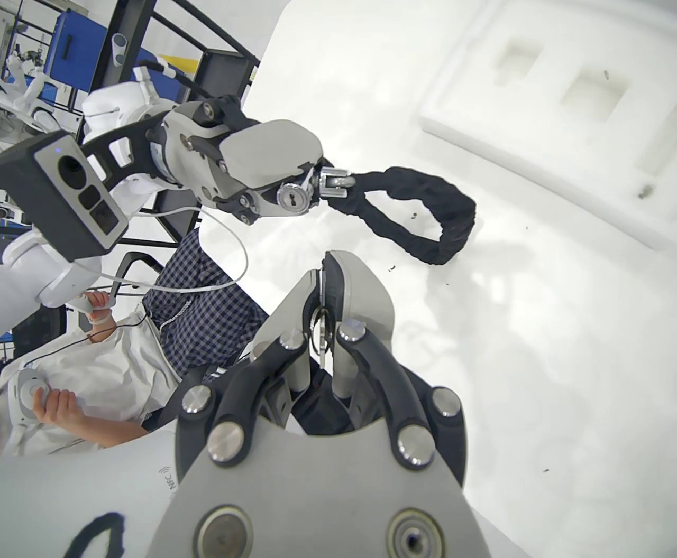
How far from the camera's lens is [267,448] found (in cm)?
5.6

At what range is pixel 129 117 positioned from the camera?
20.4 cm

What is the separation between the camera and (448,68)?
11.72 inches

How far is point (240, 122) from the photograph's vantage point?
15.2cm

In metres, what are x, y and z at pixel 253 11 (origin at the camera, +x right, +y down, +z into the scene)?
(-0.452, -1.548, 1.414)

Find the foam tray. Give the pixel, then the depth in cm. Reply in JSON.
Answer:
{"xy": [555, 105], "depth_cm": 24.6}

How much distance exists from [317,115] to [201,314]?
57.7 centimetres

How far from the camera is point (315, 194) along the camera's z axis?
149 millimetres

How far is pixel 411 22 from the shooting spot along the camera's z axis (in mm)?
358

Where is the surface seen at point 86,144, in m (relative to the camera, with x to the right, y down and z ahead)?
(-0.165, -0.085, 0.161)

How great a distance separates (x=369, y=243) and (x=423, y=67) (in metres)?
0.27

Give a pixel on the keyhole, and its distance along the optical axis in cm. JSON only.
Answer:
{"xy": [292, 197], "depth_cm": 14.5}

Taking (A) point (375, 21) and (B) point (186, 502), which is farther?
(A) point (375, 21)

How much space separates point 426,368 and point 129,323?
2.836 ft

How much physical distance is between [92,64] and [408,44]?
82.02 inches

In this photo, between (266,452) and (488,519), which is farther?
(488,519)

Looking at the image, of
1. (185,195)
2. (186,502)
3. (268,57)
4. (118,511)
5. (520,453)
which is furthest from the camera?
(185,195)

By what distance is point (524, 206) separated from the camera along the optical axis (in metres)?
0.29

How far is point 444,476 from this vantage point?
51 millimetres
